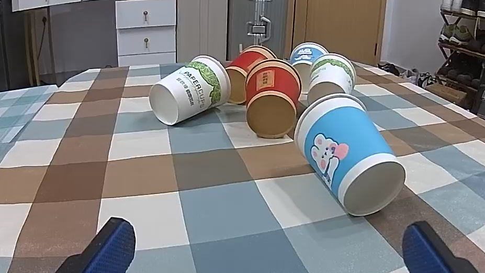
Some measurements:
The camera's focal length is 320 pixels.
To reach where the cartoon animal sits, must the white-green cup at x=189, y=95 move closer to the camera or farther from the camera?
Closer.
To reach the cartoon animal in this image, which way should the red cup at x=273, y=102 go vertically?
Down.
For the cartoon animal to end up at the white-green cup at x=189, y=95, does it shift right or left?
Left.
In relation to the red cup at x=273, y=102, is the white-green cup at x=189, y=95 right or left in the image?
Left.
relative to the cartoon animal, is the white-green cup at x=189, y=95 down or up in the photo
Up.
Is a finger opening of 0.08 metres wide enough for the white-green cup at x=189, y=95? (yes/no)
Yes.
